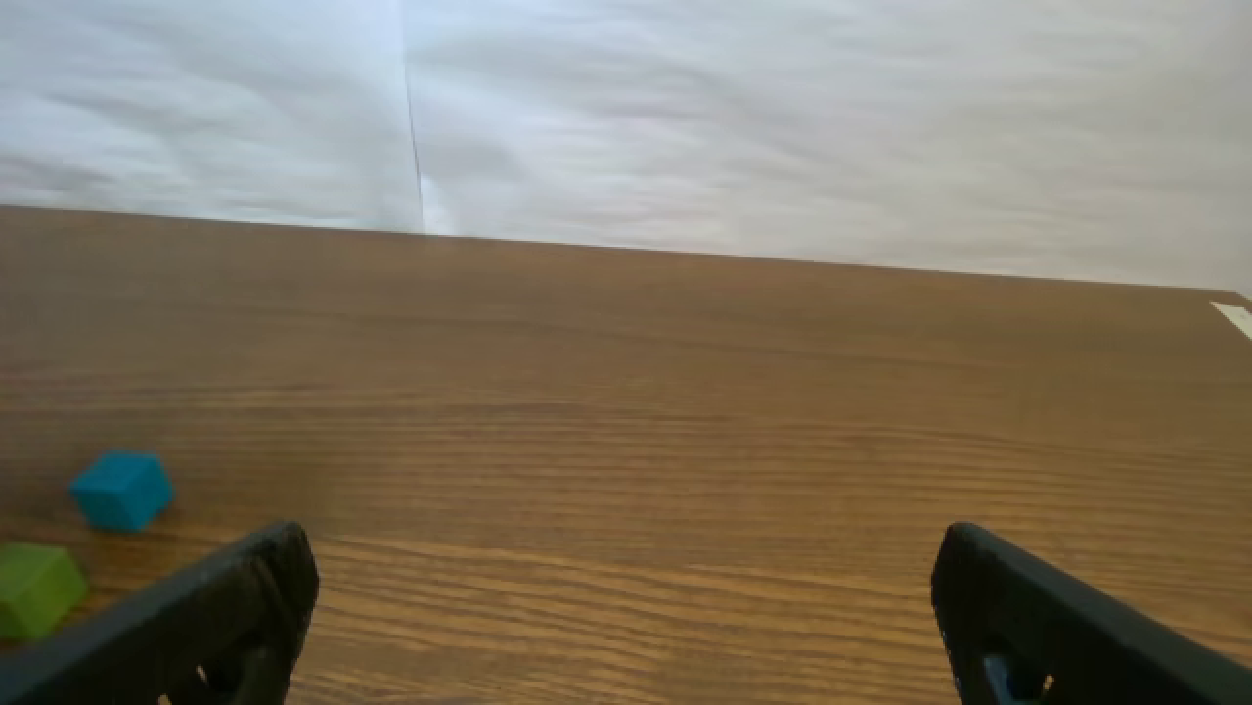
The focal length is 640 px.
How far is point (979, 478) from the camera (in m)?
0.374
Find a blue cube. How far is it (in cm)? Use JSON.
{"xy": [124, 492], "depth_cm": 30.3}
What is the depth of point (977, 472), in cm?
37.9
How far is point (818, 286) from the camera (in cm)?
58.3
